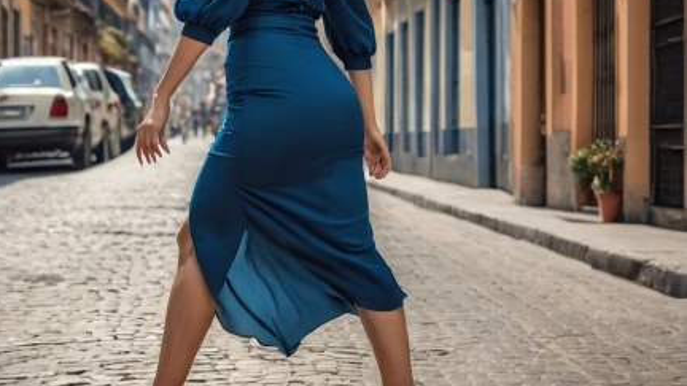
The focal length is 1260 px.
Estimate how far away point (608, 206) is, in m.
12.00
